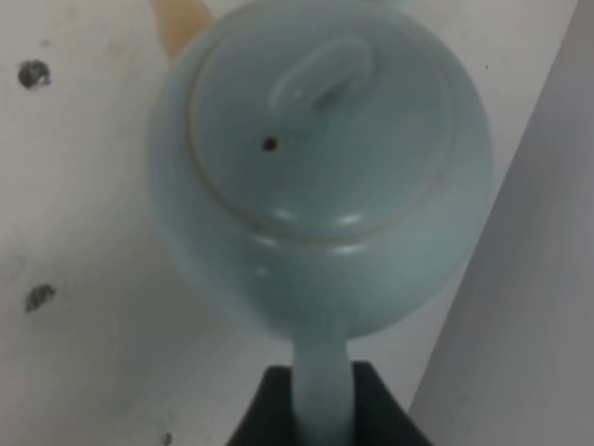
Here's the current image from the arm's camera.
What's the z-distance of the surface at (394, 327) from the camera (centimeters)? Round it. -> around 38 centimeters
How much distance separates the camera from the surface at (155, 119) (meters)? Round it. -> around 0.23 meters
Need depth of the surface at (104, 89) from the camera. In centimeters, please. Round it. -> around 21 centimeters
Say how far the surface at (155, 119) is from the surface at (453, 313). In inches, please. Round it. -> around 11 inches
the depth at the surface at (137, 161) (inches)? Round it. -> around 9 inches
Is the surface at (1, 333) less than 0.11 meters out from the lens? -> no
